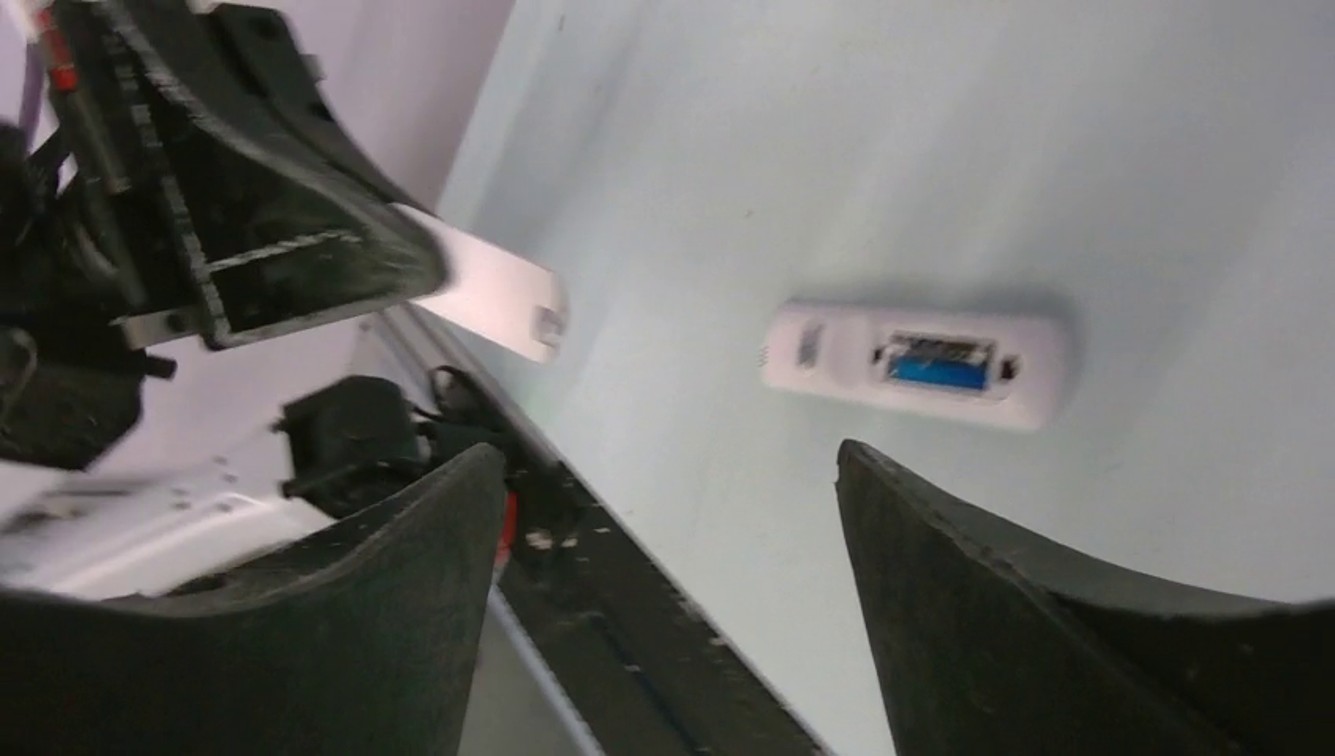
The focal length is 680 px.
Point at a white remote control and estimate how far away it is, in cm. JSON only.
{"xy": [970, 369], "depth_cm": 27.9}
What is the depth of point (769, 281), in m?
0.380
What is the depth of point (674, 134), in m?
0.446
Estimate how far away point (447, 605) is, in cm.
11.0
